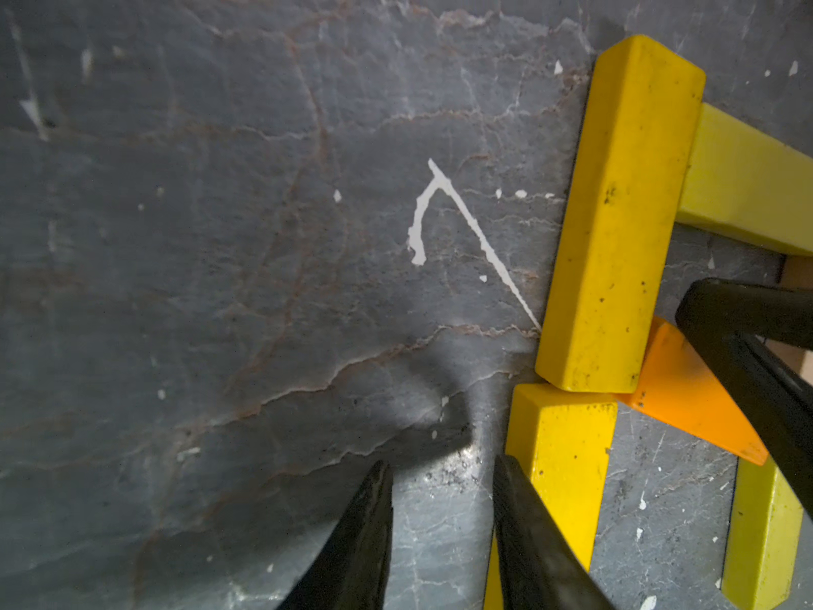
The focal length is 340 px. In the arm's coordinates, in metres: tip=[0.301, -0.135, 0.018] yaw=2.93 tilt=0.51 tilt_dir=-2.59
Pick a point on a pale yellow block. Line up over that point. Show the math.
Pale yellow block: at (759, 190)
Where the gripper would land: (435, 471)
Gap right in the picture ≈ 0.107 m
Gap up in the picture ≈ 0.077 m
Picture right, in the arm's axes = (cos(yaw), sin(yaw)) = (cos(2.93), sin(2.93)) = (-0.978, 0.210)
Picture up, in the arm's axes = (-sin(yaw), cos(yaw)) = (-0.210, -0.978)
Move = gap right * picture right + gap up * picture up = 0.107 * (-0.978, 0.210) + 0.077 * (-0.210, -0.978) = (-0.121, -0.053) m
Target = tip + move = (0.301, -0.135) + (-0.121, -0.053) = (0.180, -0.188) m
Distance to move = sqrt((-0.121)^2 + (-0.053)^2) = 0.132 m
Lined up to begin with (within 0.02 m)? 0.132 >= 0.02, so no
